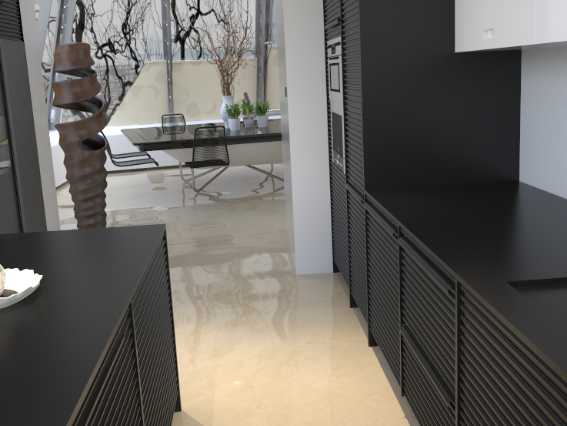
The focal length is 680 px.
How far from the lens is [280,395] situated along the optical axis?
3165 mm

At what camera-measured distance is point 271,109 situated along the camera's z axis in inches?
471

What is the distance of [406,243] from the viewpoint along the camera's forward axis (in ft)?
8.55

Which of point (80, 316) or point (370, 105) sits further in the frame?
point (370, 105)

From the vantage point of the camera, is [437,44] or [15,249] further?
[437,44]

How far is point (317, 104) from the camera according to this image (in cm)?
479

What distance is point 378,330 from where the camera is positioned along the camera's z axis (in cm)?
340

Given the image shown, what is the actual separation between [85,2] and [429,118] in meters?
8.38

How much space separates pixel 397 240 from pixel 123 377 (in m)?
1.38

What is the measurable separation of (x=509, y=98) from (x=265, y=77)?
8495 millimetres

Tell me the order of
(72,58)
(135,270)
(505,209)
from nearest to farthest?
(135,270), (505,209), (72,58)

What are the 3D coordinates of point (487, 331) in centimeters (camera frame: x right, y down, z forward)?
(54, 31, 180)

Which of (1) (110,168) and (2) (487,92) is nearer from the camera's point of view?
(2) (487,92)

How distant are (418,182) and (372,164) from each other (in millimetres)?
260

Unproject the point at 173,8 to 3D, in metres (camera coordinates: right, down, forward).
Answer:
(-1.74, -3.24, 10.83)

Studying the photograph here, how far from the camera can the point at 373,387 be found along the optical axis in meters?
3.19

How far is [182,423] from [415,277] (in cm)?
121

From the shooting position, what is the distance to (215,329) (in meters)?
4.04

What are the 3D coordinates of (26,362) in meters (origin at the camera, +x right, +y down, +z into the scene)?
(-0.57, 0.33, 1.53)

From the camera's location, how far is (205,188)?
9129 millimetres

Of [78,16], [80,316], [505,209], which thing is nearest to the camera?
[80,316]

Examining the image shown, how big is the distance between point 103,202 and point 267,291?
9.20 ft

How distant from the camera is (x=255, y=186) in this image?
29.9 ft
